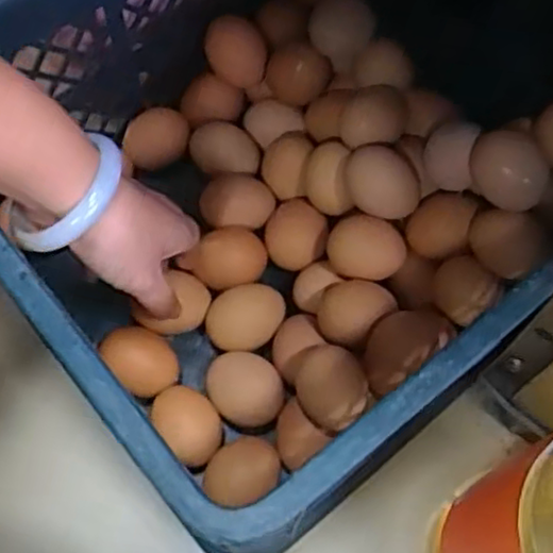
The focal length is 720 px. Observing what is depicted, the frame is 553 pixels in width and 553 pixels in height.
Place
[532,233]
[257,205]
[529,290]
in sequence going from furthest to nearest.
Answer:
[257,205]
[532,233]
[529,290]

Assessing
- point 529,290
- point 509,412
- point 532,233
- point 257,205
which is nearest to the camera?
point 529,290

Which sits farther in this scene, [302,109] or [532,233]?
[302,109]

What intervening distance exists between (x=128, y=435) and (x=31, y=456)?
20.6 centimetres

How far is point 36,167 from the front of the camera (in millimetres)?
318

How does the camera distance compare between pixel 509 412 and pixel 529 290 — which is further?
pixel 509 412

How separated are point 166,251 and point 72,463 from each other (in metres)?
0.171

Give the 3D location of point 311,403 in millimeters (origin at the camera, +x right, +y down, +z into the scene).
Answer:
(20, 73, 413)

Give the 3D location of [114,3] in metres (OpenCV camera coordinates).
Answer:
(-0.104, -0.175, 0.468)

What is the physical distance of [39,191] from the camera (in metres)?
0.330

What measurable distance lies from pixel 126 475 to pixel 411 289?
224 mm

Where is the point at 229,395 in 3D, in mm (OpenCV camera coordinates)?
(-30, 75, 457)

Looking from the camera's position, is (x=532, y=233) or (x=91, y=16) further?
(x=91, y=16)

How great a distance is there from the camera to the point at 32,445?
480 mm

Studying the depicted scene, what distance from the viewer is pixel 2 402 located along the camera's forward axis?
49.5cm

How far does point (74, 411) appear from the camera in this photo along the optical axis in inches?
19.29

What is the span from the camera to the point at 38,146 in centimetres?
31.5

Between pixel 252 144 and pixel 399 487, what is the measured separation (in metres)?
0.266

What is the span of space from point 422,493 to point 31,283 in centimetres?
29.0

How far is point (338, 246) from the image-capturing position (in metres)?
0.468

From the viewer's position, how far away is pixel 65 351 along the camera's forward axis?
0.317m

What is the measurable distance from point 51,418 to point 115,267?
17.0 cm

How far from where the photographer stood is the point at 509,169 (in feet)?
1.333
